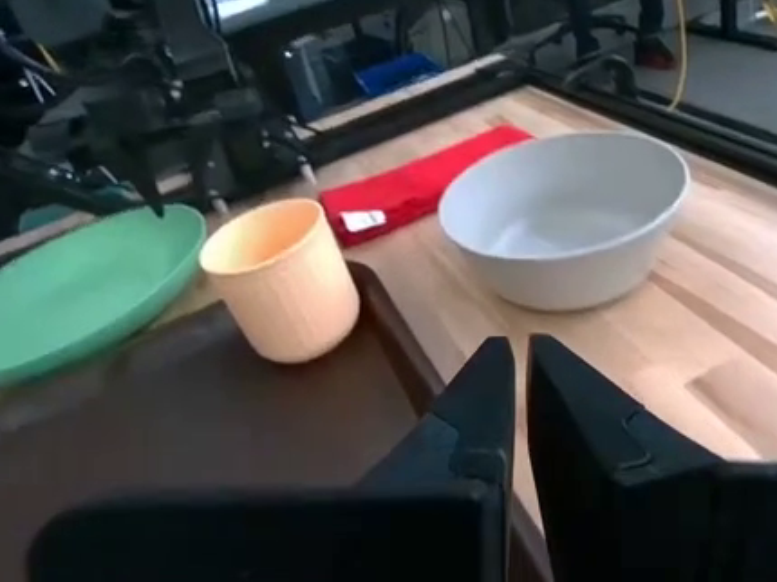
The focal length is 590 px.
Panning which way, left or right, would bring the tray at (89, 436) through the centre of the view before it exits?

left

For a person standing where the camera is and facing the same way, which hand, left or right, is nearer to the tray at (89, 436)?

left

